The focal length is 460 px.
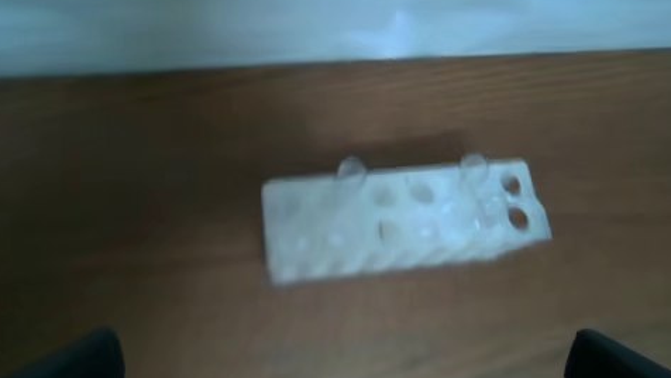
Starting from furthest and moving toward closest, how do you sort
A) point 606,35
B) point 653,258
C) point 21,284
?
point 606,35
point 653,258
point 21,284

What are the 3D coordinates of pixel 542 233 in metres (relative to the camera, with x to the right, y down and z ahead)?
(0.134, 0.029, 0.295)

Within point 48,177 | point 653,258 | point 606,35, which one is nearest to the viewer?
point 48,177

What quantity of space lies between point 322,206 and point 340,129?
13.3cm

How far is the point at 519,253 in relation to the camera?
380mm

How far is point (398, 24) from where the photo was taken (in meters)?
0.377

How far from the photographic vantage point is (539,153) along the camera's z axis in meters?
0.411

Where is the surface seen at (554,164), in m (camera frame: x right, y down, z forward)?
(0.198, -0.022, 0.409)

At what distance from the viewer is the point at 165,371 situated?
0.327 meters

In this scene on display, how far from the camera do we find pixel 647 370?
7.4cm

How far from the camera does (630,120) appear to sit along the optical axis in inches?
16.99

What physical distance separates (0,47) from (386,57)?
312mm

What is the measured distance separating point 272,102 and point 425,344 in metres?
0.237

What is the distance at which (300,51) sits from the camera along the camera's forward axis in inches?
15.63

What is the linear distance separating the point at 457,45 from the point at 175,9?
24.2 centimetres

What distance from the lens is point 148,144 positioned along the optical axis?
1.243 feet

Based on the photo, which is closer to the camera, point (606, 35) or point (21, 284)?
point (21, 284)

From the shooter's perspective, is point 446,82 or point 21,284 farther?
point 446,82

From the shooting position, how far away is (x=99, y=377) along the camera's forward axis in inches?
3.54

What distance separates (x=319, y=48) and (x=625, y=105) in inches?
11.82

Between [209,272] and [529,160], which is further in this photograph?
[529,160]

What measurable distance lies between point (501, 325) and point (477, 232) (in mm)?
114

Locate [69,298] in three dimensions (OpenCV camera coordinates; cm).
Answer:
(-19.5, 8.0, 33.6)
